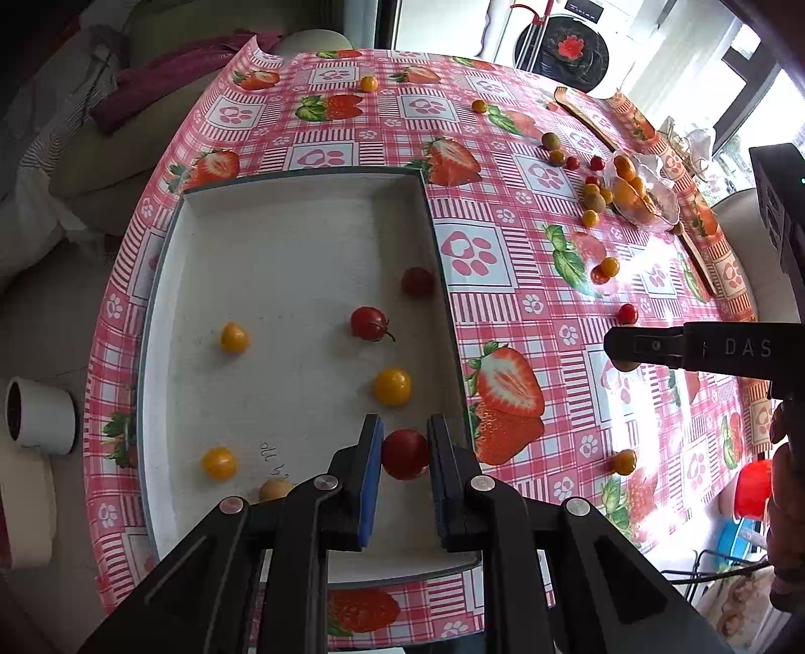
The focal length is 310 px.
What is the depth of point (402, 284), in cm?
22.6
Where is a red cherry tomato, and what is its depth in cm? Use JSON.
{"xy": [403, 453], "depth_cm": 11.4}
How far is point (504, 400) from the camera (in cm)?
21.5
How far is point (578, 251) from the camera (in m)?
0.272
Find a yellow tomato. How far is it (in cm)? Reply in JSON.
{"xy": [392, 385], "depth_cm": 18.5}
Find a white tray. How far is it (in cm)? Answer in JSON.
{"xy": [280, 255], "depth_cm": 22.4}
